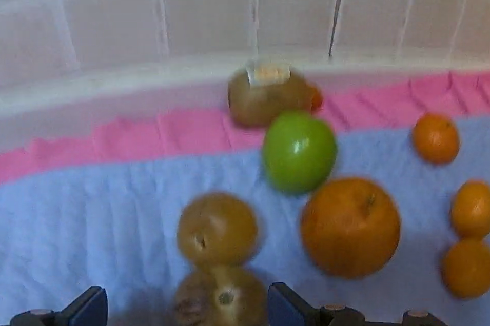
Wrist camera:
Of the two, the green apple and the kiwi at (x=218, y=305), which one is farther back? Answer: the green apple
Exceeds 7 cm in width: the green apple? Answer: no
